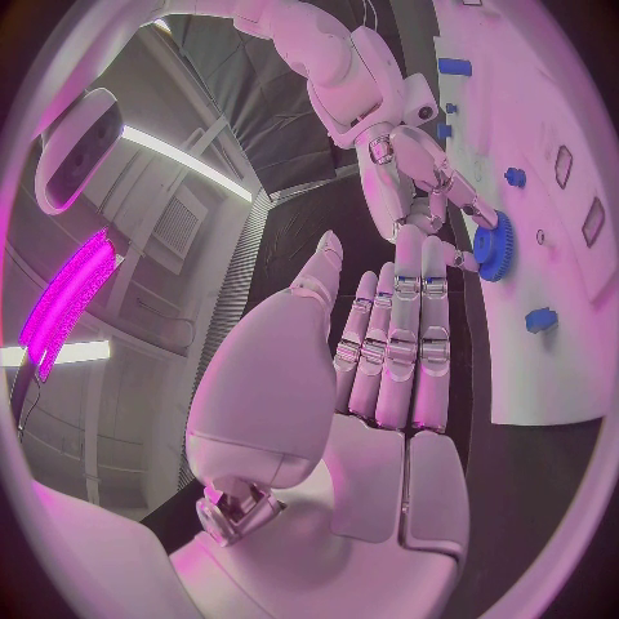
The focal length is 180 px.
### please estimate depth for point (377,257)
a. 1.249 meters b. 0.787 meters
b

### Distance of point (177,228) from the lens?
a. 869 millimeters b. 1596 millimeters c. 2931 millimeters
b

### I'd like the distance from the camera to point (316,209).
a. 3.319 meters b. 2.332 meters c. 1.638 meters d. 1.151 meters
d

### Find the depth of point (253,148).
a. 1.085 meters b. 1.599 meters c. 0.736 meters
a

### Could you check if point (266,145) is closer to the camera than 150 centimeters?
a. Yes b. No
a

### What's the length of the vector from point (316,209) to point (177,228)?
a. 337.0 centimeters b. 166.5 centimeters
b

